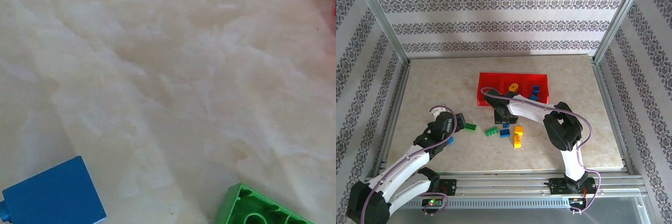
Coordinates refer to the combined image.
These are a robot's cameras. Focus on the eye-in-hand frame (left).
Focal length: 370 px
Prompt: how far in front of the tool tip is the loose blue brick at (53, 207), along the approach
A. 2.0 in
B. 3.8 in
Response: A.

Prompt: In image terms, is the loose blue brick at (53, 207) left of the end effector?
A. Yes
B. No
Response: A.

